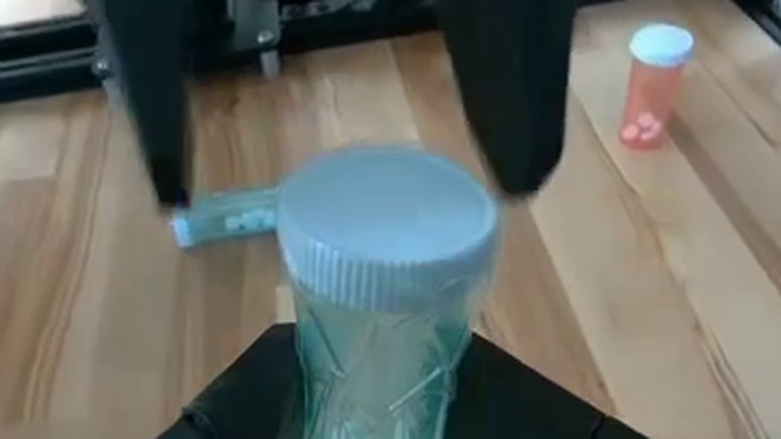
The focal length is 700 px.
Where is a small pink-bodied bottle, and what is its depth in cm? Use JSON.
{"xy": [663, 42], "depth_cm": 33.8}
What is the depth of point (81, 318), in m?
0.35
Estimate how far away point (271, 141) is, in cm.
42.4
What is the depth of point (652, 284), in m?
0.32
